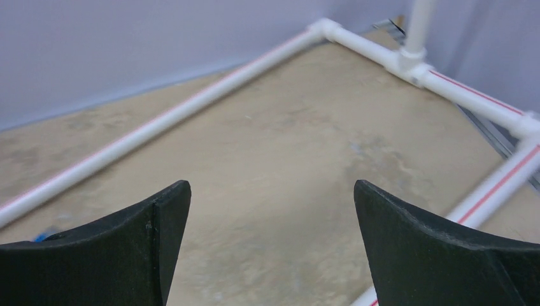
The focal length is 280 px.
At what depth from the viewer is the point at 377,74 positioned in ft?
1.437

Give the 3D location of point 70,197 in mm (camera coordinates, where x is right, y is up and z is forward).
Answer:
(-299, -58, 399)

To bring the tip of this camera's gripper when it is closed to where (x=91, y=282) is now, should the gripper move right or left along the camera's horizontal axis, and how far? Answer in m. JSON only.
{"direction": "left", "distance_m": 0.045}

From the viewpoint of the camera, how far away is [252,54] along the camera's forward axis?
53.0 centimetres

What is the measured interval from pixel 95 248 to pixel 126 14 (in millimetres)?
488

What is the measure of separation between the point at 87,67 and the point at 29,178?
211 mm

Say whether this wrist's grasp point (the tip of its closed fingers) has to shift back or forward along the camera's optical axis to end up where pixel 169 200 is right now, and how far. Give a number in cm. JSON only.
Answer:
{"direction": "back", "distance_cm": 3.0}

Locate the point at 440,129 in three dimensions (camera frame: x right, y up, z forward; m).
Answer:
(0.213, 0.036, 0.355)

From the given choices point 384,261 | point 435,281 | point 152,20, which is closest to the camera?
point 435,281

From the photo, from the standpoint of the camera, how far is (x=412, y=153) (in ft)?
1.116

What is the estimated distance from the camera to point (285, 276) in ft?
0.919

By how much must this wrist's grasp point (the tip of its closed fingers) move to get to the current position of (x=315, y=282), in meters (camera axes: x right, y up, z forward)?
(0.041, -0.107, 0.123)

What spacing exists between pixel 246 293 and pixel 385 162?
22.0 cm

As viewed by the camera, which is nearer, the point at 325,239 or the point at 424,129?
the point at 325,239

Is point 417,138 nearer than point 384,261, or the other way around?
point 384,261

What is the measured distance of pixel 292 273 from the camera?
0.281 meters

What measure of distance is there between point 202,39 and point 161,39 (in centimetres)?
7.0

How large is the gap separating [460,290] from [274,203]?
27.4 centimetres

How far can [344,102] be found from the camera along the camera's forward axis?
1.360 feet

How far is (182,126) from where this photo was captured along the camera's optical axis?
0.447 metres

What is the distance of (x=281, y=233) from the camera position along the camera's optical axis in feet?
1.016

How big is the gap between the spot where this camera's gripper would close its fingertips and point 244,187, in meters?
0.211

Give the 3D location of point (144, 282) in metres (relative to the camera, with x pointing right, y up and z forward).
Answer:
(-0.047, -0.044, 0.097)

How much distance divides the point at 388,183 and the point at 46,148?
55.9cm

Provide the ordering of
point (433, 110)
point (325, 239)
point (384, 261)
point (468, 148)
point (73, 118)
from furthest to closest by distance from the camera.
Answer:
point (73, 118)
point (433, 110)
point (468, 148)
point (325, 239)
point (384, 261)

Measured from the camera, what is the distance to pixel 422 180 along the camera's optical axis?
317mm

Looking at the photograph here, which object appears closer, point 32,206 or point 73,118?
point 32,206
